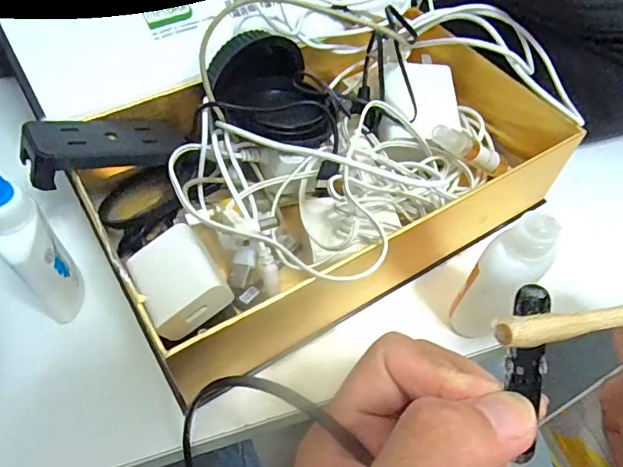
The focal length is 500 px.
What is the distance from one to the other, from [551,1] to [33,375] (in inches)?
13.90

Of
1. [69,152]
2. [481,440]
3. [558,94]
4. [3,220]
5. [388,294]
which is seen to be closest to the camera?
[481,440]

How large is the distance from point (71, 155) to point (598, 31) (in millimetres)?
296

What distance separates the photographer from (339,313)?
26.4 cm

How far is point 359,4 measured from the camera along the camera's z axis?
313mm

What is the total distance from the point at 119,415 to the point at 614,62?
34.6 centimetres

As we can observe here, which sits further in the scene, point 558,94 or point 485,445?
point 558,94

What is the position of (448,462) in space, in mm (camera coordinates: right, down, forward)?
(34, 57, 123)

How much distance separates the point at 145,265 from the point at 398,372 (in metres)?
0.139

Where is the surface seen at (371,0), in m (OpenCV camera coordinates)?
(0.039, -0.149, 0.318)

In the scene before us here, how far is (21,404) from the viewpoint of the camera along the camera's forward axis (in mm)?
243

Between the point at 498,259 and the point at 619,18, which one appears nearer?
the point at 498,259

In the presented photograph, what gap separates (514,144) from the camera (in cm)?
32.1

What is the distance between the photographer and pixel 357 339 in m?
0.262

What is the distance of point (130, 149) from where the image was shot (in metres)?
0.257

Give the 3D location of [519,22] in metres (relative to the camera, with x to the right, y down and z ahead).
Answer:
(0.130, -0.132, 0.310)

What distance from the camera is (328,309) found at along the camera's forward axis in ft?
0.862

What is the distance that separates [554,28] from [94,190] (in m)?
0.293

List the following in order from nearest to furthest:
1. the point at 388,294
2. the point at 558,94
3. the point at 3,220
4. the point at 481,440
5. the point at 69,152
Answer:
1. the point at 481,440
2. the point at 3,220
3. the point at 69,152
4. the point at 388,294
5. the point at 558,94

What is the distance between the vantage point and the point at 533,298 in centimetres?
14.5

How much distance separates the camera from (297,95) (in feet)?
0.921

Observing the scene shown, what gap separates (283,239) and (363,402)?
12.5 centimetres

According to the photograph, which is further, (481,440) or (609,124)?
(609,124)
